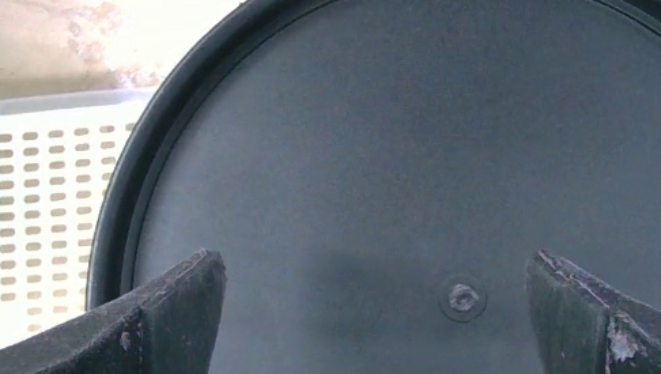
- Can you tell if pixel [297, 146] is more than 400 millimetres away from the camera? Return a boolean.
- false
- If I'm looking through this camera, how far away is pixel [248, 99]?
- around 200 millimetres
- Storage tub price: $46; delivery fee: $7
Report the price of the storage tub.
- $46
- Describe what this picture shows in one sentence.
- A gripper's two dark fingers are held over a large, round, dark grey plastic container or lid with a raised rim, beside a white perforated basket.
- Which is at less depth: pixel [99, 328] or the dark bin @ [472, 139]?
- pixel [99, 328]
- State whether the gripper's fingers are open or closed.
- The gripper's fingers are open.
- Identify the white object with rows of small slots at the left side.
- It looks like a white plastic basket with perforated sides.
